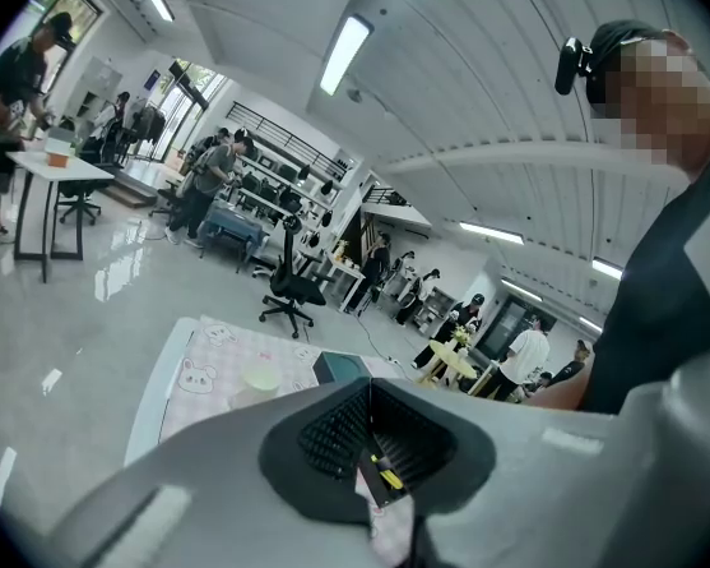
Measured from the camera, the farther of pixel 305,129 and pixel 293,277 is pixel 305,129.
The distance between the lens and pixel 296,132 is 6.6 m.
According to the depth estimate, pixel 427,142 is 2.2 m from the camera.
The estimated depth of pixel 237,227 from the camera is 2.2 m.
